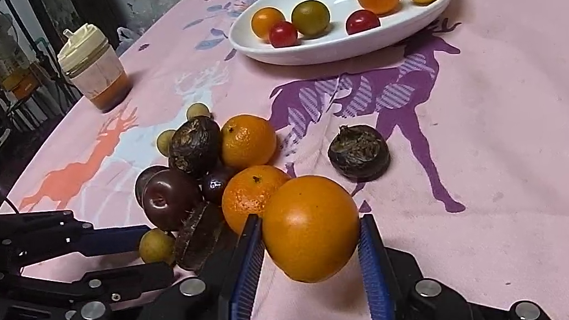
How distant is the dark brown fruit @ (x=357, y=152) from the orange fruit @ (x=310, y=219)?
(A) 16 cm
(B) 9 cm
(B)
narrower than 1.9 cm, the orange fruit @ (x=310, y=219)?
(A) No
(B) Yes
(A)
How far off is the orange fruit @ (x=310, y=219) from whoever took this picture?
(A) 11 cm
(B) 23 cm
(A)
